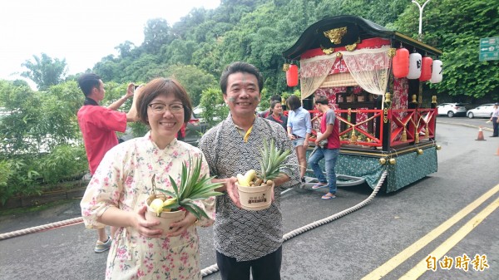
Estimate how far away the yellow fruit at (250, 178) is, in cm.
165.0
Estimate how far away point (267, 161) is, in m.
1.750
